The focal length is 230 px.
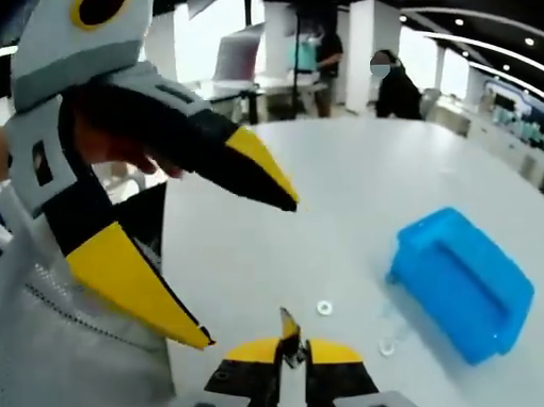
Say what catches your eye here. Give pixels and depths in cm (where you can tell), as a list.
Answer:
- washer (323, 308): 19.5 cm
- container (460, 294)

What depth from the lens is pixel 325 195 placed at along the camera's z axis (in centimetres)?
35.0

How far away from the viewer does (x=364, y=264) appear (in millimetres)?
235

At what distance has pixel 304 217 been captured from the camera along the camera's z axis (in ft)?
1.01

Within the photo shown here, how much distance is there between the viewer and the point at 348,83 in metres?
3.43

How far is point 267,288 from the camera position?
219 millimetres

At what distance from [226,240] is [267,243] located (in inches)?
2.05

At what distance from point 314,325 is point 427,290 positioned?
117mm

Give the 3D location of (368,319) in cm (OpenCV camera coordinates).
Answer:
(9.0, 10.9, 18.0)

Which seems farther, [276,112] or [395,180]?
[276,112]

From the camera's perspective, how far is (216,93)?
2.261 feet

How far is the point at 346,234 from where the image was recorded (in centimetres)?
27.6

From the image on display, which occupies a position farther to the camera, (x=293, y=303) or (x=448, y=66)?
(x=448, y=66)

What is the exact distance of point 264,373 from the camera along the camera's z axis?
63 mm

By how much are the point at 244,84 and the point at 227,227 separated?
55.3 cm

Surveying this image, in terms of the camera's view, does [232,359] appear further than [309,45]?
No

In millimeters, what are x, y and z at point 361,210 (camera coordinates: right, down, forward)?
(131, 9, 315)

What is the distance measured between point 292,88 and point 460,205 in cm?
157.8
